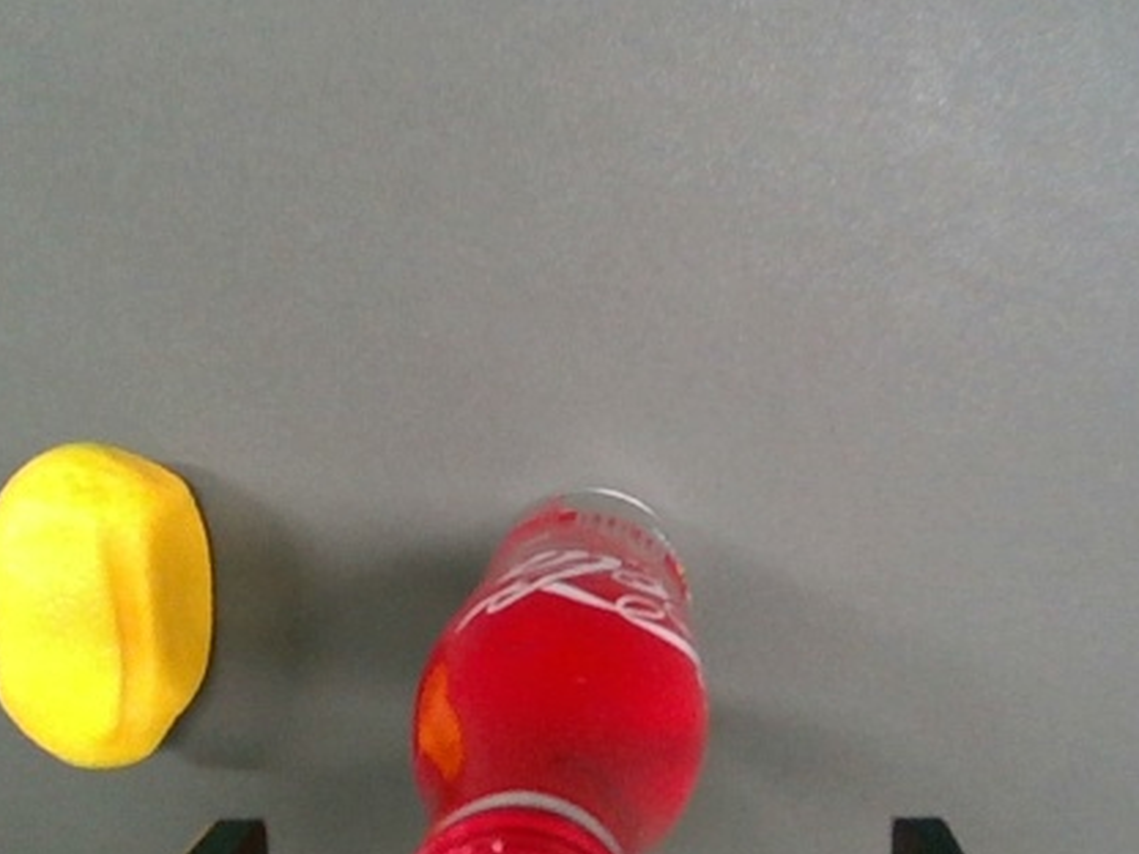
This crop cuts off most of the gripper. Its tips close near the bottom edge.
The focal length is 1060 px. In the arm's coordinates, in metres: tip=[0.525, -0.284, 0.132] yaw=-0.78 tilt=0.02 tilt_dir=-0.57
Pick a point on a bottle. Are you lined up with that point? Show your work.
Bottle: at (562, 696)
Spot straight below the gripper: (568, 839)
Offset right in the image ≈ 0.001 m
Offset up in the image ≈ 0.023 m
Image right, in the arm's axes = (cos(yaw), sin(yaw)) = (cos(-0.78), sin(-0.78)) = (0.711, -0.703)
Image up, in the arm's axes = (-sin(yaw), cos(yaw)) = (0.703, 0.711)
Move = offset right × image right + offset up × image up = 0.001 × (0.711, -0.703) + 0.023 × (0.703, 0.711) = (0.017, 0.016) m
Target = tip + move = (0.525, -0.284) + (0.017, 0.016) = (0.542, -0.268) m
Length of the move = √(0.017² + 0.016²) = 0.023 m
Lined up (within 0.02 m)? 0.023 ≥ 0.02, so no
